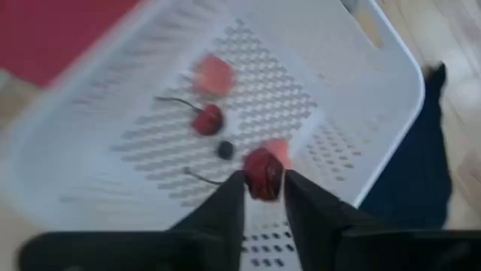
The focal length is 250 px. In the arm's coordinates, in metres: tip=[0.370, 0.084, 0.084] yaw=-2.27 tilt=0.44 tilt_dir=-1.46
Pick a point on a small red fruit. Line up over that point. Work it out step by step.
Small red fruit: at (262, 172)
Where the gripper would land: (264, 178)
Gap right in the picture ≈ -0.003 m
Gap up in the picture ≈ 0.003 m
Picture right, in the arm's axes = (cos(yaw), sin(yaw)) = (cos(-2.27), sin(-2.27)) = (-0.644, -0.765)
Picture up, in the arm's axes = (-sin(yaw), cos(yaw)) = (0.765, -0.644)
Move = gap right · picture right + gap up · picture up = -0.003 · (-0.644, -0.765) + 0.003 · (0.765, -0.644) = (0.004, 0.000) m
Goal = tip + move = (0.370, 0.084) + (0.004, 0.000) = (0.374, 0.084) m
Length of the move = √(0.004² + 0.000²) = 0.004 m
Already lined up (within 0.02 m)? 0.004 < 0.02, so yes
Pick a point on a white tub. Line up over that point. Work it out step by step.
White tub: at (391, 83)
Where the gripper would land: (264, 178)
Gap right in the picture ≈ 0.119 m
Gap up in the picture ≈ 0.056 m
Picture right, in the arm's axes = (cos(yaw), sin(yaw)) = (cos(-2.27), sin(-2.27)) = (-0.644, -0.765)
Picture up, in the arm's axes = (-sin(yaw), cos(yaw)) = (0.765, -0.644)
Move = gap right · picture right + gap up · picture up = 0.119 · (-0.644, -0.765) + 0.056 · (0.765, -0.644) = (-0.034, -0.127) m
Goal = tip + move = (0.370, 0.084) + (-0.034, -0.127) = (0.336, -0.043) m
Length of the move = √((-0.034)² + (-0.127)²) = 0.131 m
Already lined up (within 0.02 m)? 0.131 ≥ 0.02, so no
